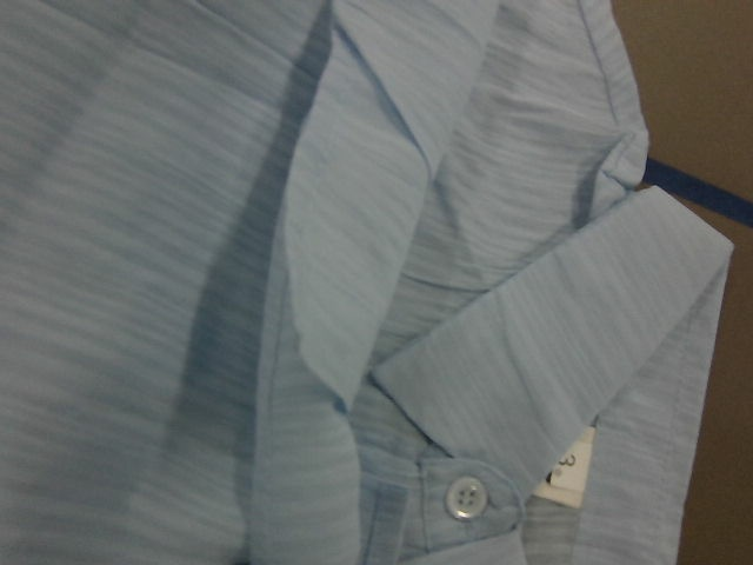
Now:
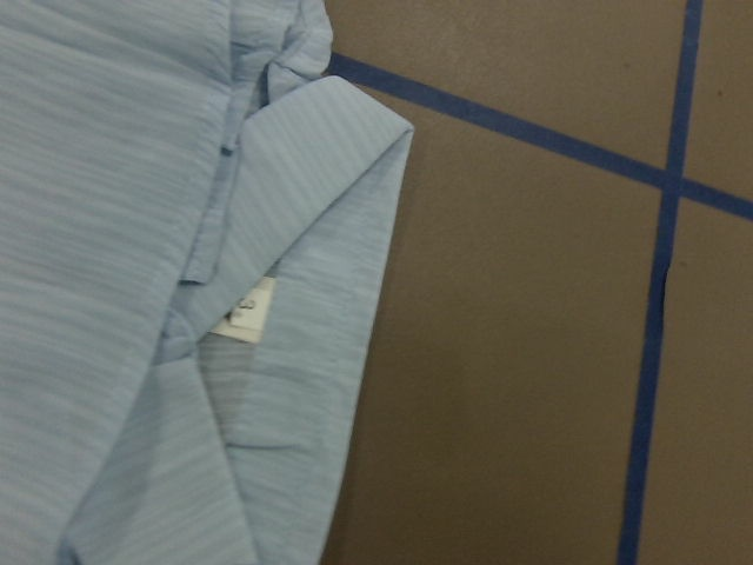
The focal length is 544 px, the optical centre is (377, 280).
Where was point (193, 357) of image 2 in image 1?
[519, 529]
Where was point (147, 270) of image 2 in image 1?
[470, 422]
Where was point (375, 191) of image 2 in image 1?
[696, 324]
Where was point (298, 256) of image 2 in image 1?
[619, 401]
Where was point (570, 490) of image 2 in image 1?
out of view
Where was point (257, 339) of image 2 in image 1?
[578, 503]
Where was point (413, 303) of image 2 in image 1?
[723, 451]
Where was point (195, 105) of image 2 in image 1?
[517, 218]
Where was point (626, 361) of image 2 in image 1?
out of view
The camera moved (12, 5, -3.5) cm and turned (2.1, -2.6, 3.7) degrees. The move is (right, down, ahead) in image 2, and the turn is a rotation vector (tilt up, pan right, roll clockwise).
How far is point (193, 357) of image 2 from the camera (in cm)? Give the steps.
In image 1: (519, 529)
Lens distortion: small
Corrected for the turn = (519, 529) rotated by (-2.1, 2.6, -3.7) degrees = (565, 546)
Disparity in x = 565 − 193 = 372 px
Pixels from centre = 565 − 377 = 188 px
Depth = (focal length × move right − pixels from centre × move ahead) ÷ disparity = (544 × 12 − 188 × (-3.5)) ÷ 372 = (6528 − (-658)) ÷ 372 = 7186 ÷ 372 = 19.3 cm
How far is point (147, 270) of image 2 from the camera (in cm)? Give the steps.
In image 1: (470, 422)
Lens distortion: small
Corrected for the turn = (470, 422) rotated by (-2.1, 2.6, -3.7) degrees = (507, 438)
Disparity in x = 507 − 147 = 360 px
Pixels from centre = 507 − 377 = 130 px
Depth = (focal length × move right − pixels from centre × move ahead) ÷ disparity = (544 × 12 − 130 × (-3.5)) ÷ 360 = (6528 − (-455)) ÷ 360 = 6983 ÷ 360 = 19.4 cm
